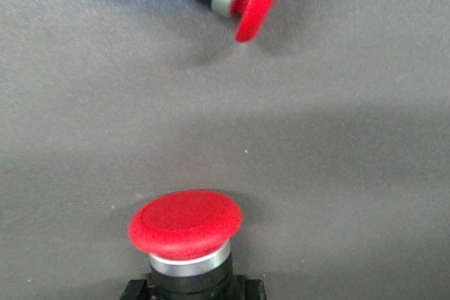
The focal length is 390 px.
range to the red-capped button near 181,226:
12.8 centimetres
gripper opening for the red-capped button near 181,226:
3.8 centimetres
